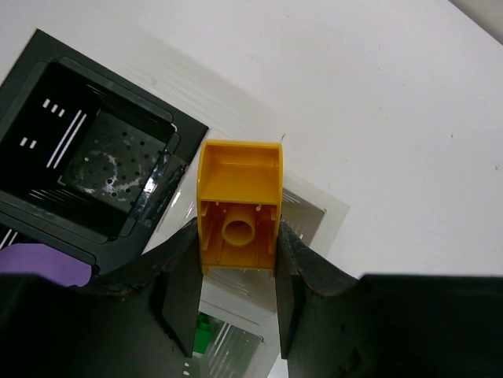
The yellow-orange lego seen at <238, 203> is the destination. Which way should the white container seen at <316, 211> be pushed: left or right? Format: JSON
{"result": "left"}
To reach the black container seen at <86, 150>, which vertical direction in the picture must the purple lego seen at <43, 264> travel? Format: JSON
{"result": "up"}
Which way across the photo must the white container seen at <316, 211> be dragged so that it reaches the purple lego seen at <43, 264>? Answer right or left. Format: JSON
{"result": "left"}
Tell me whether the white container seen at <316, 211> is left or right of the green lego seen at <204, 331> in the image. Format: JSON
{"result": "right"}
Which vertical direction in the frame gets the green lego seen at <204, 331> over to the white container seen at <316, 211>? Format: JSON
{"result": "up"}
Which direction, right or left, would a robot push the black container seen at <86, 150> to get it to the green lego seen at <204, 331>? Format: JSON
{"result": "right"}
On the screen, to get to the green lego seen at <204, 331>, which vertical direction does the yellow-orange lego seen at <238, 203> need to take? Format: JSON
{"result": "down"}
